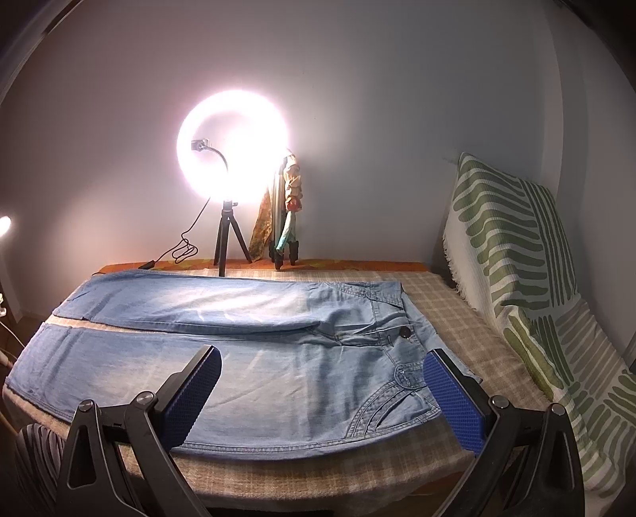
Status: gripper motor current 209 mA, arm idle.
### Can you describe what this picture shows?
A pair of light blue jeans lies flat on a checked cloth in front of two black gripper jaws, with a glowing ring light behind it and a green and white patterned fabric on the right.

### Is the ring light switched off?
No, it's lit.

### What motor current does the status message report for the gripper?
209 mA

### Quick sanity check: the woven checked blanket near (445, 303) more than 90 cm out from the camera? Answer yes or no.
No.

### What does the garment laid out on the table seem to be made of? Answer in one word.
Denim

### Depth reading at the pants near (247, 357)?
Roughly 35.5 cm.

